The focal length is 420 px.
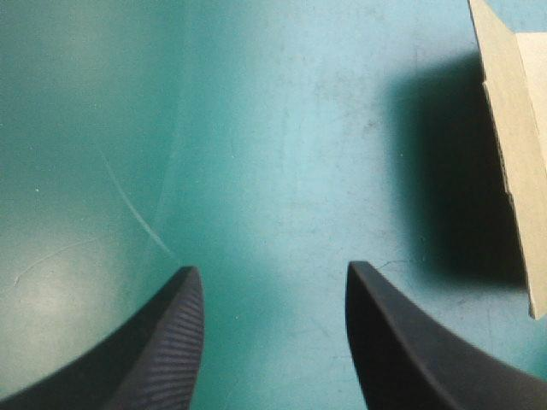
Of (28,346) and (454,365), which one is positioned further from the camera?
(28,346)

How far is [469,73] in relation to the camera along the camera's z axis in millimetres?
297

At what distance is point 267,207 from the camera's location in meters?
0.270

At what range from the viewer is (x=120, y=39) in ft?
0.934

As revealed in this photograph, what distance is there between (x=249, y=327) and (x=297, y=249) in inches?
2.16

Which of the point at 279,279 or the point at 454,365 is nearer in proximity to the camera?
the point at 454,365

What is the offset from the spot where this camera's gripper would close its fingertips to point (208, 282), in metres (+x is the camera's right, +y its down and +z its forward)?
(-0.040, 0.028, 0.139)

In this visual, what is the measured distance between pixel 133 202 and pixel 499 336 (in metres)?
0.242

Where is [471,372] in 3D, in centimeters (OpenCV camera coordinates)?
(3.1, 2.9, 6.6)

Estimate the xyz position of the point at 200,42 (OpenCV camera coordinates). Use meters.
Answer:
(-0.047, -0.097, 0.288)

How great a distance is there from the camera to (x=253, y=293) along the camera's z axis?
0.851ft

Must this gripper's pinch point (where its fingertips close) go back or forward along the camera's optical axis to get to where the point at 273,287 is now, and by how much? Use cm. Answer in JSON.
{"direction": "forward", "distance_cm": 14.1}

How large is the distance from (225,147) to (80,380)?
0.706ft

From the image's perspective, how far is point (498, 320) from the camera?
26.6 cm

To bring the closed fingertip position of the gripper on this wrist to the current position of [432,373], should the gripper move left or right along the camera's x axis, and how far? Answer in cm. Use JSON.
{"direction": "right", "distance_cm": 2.4}

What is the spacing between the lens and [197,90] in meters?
0.281

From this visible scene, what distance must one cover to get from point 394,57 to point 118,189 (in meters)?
0.205

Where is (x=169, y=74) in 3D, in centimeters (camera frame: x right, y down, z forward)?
(-6.7, -7.3, 28.2)

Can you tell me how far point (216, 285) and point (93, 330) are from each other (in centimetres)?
7.5

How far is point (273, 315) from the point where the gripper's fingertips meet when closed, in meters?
0.146

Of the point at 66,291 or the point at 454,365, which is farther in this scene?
the point at 66,291

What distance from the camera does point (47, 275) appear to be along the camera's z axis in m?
0.254

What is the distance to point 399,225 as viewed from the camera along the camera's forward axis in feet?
0.896

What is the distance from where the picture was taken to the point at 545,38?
0.307 meters

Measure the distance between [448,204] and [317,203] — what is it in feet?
0.282
